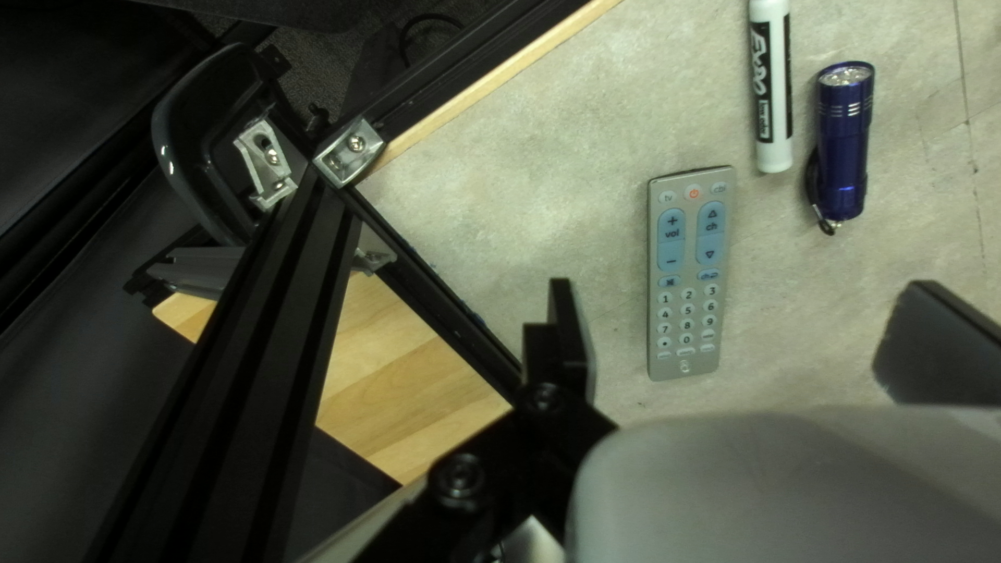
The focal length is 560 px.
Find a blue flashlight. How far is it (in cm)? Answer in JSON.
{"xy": [835, 167], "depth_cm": 30.6}
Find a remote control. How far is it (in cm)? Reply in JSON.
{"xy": [690, 194], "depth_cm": 30.8}
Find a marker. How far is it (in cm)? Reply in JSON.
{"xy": [773, 30], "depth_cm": 26.2}
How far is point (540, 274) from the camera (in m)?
0.35
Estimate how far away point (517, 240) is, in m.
0.34
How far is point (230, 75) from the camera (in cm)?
34.4
